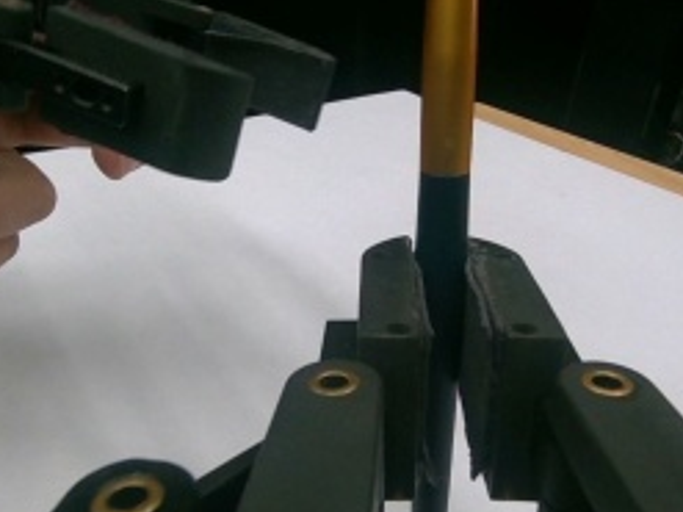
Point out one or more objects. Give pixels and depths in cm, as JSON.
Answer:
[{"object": "gold metal ferrule", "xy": [446, 59], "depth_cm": 7.6}]

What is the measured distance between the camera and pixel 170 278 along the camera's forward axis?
311 millimetres

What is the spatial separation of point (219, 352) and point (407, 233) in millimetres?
145

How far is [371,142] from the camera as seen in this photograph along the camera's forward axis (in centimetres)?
49.0

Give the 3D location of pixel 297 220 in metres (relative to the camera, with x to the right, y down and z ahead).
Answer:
(-0.026, -0.021, 0.368)

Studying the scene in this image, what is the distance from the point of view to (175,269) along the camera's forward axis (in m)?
0.318

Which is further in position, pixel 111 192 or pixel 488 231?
pixel 111 192

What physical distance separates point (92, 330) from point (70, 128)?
0.165 metres

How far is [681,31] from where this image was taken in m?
1.640

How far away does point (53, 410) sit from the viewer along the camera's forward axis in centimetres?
23.0

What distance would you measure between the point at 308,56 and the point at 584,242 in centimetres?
23.6

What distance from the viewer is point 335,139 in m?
0.492

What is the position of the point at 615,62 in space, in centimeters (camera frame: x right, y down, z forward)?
(64.4, -45.5, 137.5)

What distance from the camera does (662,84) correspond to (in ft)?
5.485

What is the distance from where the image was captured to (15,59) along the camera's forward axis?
12.3cm

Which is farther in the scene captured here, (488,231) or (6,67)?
(488,231)

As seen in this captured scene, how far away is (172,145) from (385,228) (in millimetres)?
245

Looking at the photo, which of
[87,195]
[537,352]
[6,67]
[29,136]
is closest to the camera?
[537,352]
